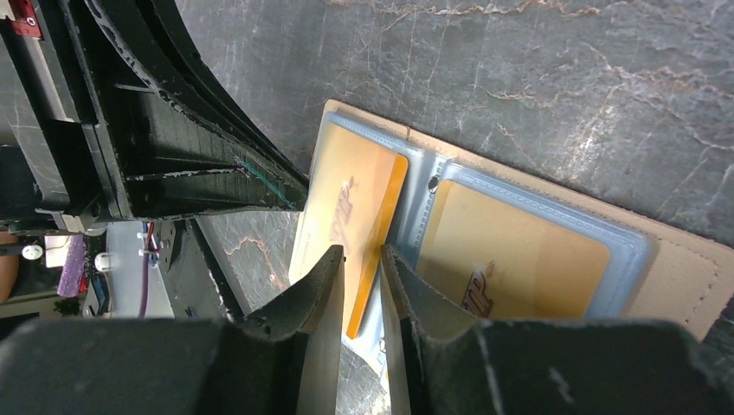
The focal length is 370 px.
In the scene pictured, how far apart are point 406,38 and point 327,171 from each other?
67 millimetres

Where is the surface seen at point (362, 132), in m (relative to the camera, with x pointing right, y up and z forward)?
(-0.001, 0.033, 0.162)

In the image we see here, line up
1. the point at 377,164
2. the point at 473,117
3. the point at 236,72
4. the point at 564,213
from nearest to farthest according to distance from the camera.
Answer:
the point at 564,213, the point at 473,117, the point at 377,164, the point at 236,72

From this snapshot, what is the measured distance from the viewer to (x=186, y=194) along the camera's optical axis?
17.9cm

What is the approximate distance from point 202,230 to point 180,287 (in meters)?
0.08

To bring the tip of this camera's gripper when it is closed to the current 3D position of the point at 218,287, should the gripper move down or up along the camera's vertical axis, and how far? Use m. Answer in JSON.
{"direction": "down", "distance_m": 0.048}

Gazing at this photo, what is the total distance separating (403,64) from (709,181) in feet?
0.34

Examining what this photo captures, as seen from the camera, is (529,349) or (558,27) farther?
(558,27)

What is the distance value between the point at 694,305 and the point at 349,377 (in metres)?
0.14

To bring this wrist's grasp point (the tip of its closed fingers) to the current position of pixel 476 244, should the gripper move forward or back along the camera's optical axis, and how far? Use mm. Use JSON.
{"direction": "back", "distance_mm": 27}

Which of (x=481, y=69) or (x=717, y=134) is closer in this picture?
(x=717, y=134)

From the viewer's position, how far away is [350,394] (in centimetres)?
18.2

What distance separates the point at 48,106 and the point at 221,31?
18.6 cm

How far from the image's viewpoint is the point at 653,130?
89 millimetres

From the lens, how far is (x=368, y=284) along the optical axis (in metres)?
0.16

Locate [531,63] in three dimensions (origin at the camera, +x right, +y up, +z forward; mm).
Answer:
(49, 43, 110)

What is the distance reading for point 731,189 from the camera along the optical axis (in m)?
0.08

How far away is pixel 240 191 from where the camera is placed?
18.0 cm

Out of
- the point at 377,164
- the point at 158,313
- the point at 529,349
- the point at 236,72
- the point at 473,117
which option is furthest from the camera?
the point at 158,313

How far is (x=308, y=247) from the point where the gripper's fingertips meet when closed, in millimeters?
51

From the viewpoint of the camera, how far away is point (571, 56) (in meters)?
0.10

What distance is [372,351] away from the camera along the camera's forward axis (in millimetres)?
165

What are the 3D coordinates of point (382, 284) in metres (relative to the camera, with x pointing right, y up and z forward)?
(0.006, -0.028, 0.140)

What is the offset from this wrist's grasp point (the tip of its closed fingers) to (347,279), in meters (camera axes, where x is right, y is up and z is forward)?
(-0.007, -0.014, 0.018)

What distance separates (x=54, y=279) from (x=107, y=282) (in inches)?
27.24

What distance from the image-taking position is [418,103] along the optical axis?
143 mm

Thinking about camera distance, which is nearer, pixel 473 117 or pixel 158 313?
pixel 473 117
